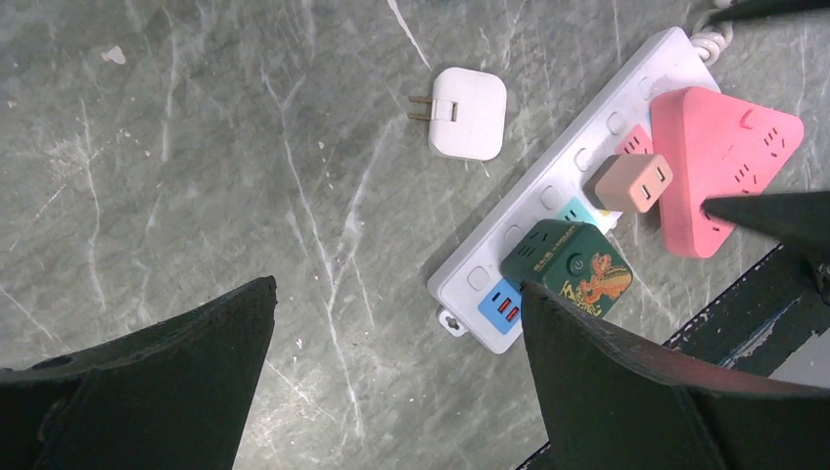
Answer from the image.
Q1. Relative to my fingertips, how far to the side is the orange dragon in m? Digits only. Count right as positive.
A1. 0.133

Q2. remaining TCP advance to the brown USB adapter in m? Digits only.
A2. 0.135

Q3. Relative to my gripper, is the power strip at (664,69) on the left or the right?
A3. right

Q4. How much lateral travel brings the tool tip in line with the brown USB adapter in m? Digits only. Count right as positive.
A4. 0.155

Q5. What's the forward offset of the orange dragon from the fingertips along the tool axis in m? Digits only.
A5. 0.071

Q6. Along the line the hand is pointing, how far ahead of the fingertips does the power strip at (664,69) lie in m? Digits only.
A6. 0.246

